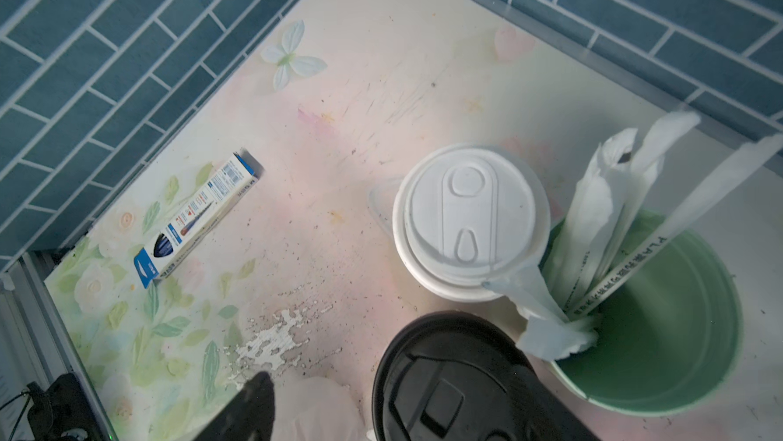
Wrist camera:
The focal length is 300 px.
lateral delta fingertips to the white lid
Measure in cm. Return JSON. Count left as positive.
Answer: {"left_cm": -4.8}
To aim the TCP right at the white lid, is that up or down in the image? Return JSON.
Answer: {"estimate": "up"}
How far forward until the jaws are level with the white lid in cm? Return JSON.
Answer: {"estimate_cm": 8.7}
